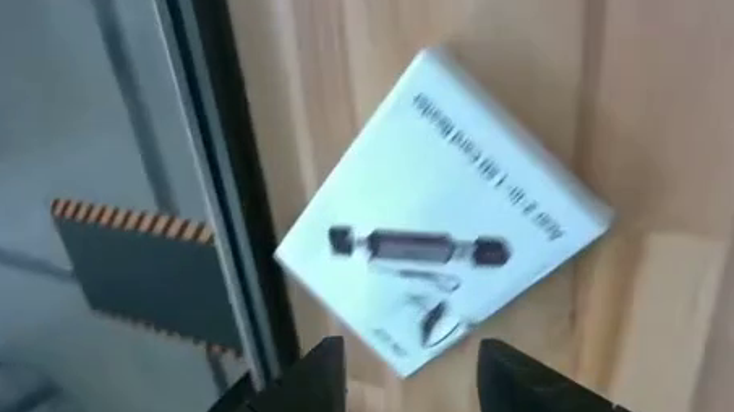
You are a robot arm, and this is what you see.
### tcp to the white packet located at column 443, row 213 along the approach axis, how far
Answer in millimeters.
89

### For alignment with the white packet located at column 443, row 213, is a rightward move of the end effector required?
yes

